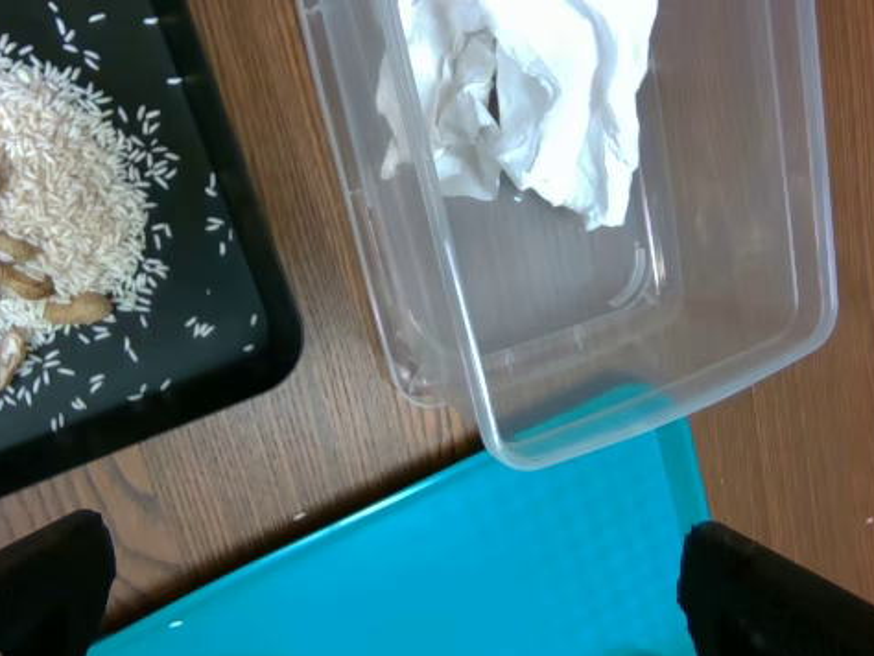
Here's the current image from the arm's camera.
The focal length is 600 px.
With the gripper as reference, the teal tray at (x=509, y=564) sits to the right.
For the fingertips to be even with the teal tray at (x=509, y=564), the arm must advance 188 millimetres.
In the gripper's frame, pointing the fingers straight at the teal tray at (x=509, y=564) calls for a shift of 66 millimetres right and 207 millimetres down.
